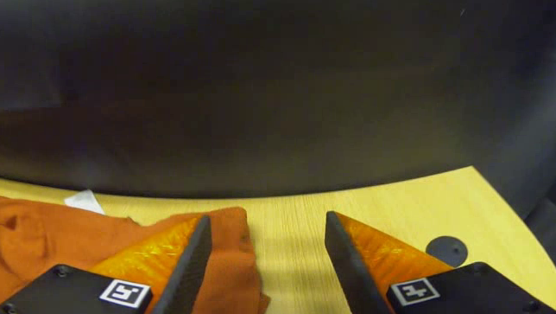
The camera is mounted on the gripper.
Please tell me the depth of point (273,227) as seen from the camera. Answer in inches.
It's 13.0 in away.
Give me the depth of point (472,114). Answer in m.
0.272 m from the camera.
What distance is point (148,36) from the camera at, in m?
Depth: 0.166 m.
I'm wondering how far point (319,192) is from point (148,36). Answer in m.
It's about 0.291 m.
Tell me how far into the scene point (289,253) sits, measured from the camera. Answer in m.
Roughly 0.299 m from the viewpoint.
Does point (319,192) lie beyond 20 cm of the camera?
yes
